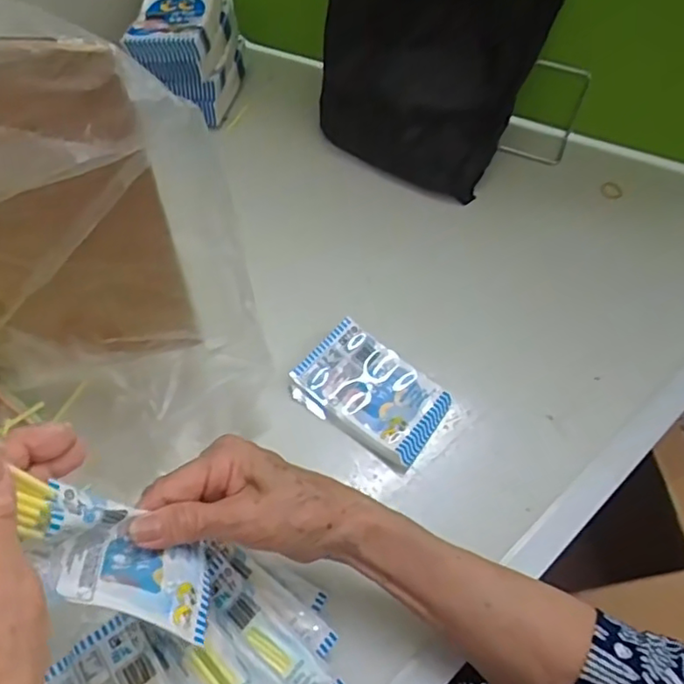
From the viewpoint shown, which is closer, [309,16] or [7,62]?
[7,62]

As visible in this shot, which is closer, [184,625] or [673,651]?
[184,625]

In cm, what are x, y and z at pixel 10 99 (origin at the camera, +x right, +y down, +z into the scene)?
(-14.2, -10.4, 26.3)

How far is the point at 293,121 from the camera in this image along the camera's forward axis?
617mm

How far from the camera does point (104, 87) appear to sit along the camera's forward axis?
0.263 metres

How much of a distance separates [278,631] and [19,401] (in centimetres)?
24.7

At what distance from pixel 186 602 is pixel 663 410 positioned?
0.438m

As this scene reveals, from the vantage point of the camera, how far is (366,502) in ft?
1.114

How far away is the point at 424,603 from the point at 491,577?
0.040m

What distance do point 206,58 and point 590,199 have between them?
0.412 m

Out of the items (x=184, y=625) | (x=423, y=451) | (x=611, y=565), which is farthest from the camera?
(x=611, y=565)

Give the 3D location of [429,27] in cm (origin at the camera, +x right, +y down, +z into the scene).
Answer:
(7.6, -27.4, 53.1)

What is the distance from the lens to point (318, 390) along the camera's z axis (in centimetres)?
46.9

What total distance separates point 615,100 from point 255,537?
57.5cm

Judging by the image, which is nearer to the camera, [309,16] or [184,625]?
[184,625]

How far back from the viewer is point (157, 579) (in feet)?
0.980

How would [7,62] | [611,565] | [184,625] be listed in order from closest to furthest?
[7,62] → [184,625] → [611,565]

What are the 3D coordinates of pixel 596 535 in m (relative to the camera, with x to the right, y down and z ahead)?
(0.417, 0.318, 1.002)

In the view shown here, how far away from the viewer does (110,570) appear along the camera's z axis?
0.987ft

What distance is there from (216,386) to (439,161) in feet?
1.026

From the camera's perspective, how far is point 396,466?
0.444 metres

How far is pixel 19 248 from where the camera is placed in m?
0.341

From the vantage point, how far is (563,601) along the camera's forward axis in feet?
1.145
